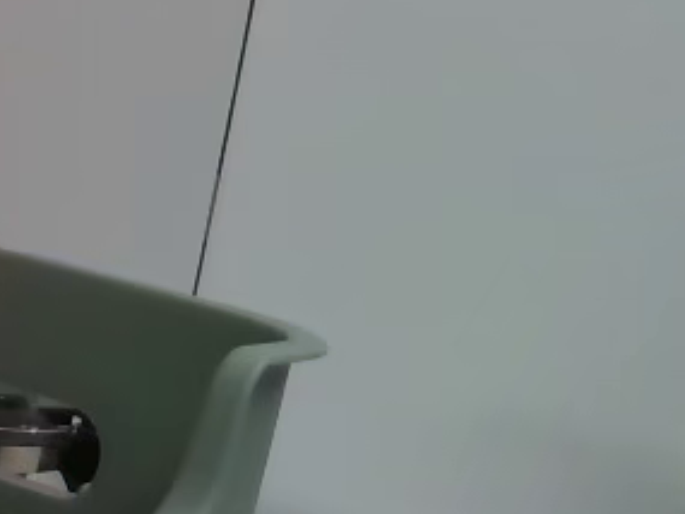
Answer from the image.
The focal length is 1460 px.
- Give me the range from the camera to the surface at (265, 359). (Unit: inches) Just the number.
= 12
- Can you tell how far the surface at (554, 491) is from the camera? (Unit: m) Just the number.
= 0.87
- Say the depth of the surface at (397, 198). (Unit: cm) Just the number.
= 91
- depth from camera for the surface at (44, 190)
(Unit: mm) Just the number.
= 970
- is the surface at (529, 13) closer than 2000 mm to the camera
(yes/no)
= yes
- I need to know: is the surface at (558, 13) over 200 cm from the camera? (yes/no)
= no
